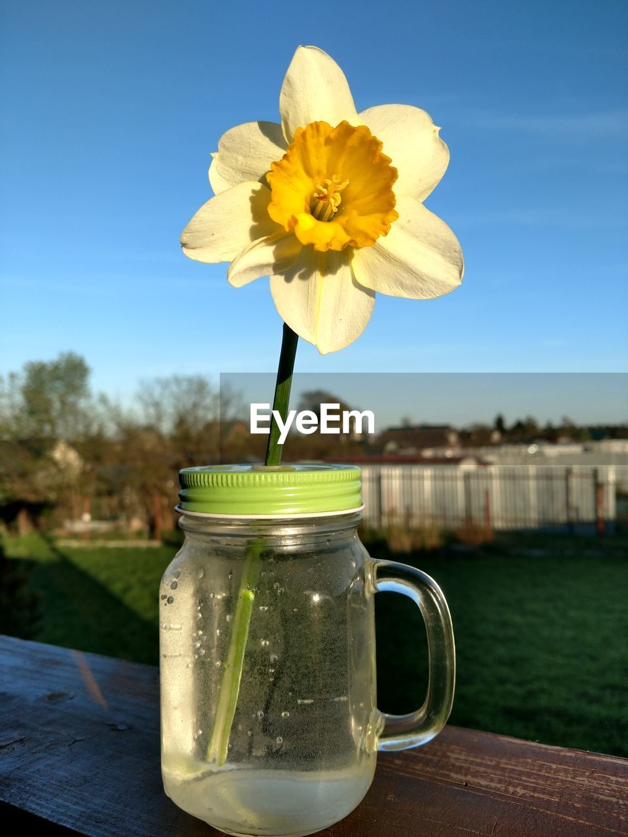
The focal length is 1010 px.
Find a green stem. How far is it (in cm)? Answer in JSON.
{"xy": [250, 574], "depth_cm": 39.3}
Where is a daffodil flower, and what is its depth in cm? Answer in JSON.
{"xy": [329, 205], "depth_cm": 38.7}
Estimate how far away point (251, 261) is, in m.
0.377
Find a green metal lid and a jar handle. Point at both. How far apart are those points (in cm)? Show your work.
Green metal lid: at (271, 489), depth ≈ 38.9 cm
Jar handle: at (437, 655), depth ≈ 41.5 cm
Difference across the image ≈ 9.8 cm
Depth difference = 41.5 - 38.9 = 2.6 cm
Straight-line distance = √(difference across the image² + depth difference²) = √(9.8² + 2.6²) = 10.1 cm
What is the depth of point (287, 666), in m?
0.391
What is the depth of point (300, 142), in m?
0.382
